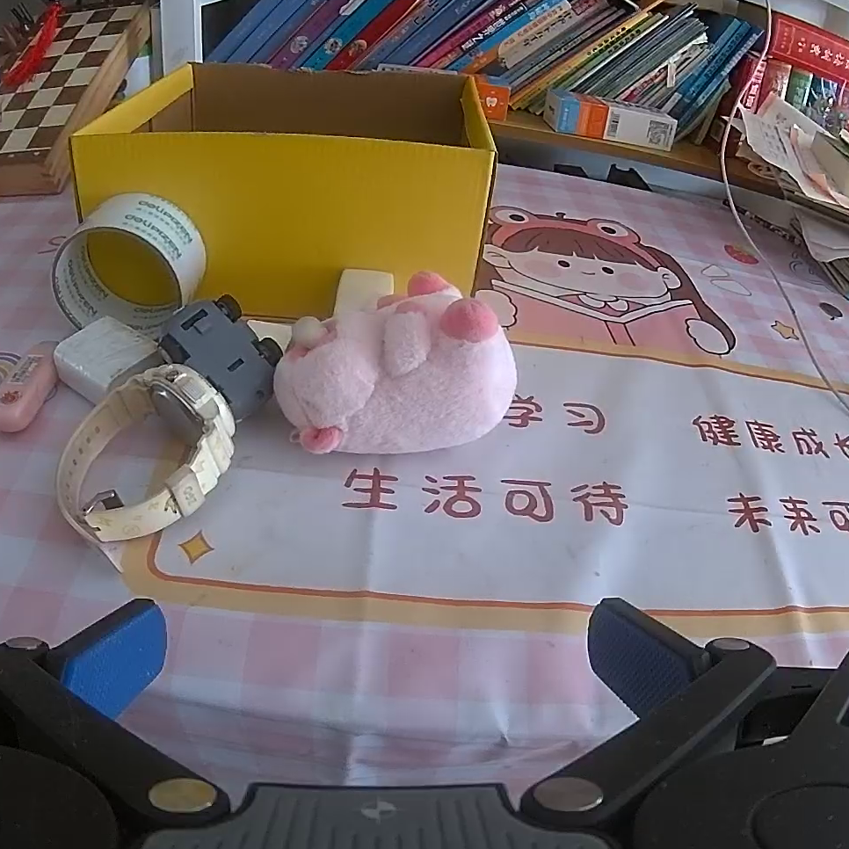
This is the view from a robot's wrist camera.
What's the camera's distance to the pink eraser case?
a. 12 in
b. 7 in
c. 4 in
a. 12 in
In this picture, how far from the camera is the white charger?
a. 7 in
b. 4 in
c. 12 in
c. 12 in
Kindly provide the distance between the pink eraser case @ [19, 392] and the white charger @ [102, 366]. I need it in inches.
2 in
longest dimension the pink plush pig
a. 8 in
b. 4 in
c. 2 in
b. 4 in
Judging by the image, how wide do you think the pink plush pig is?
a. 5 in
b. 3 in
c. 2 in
b. 3 in
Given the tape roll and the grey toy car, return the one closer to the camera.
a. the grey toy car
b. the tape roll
a. the grey toy car
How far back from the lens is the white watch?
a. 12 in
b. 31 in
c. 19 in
a. 12 in
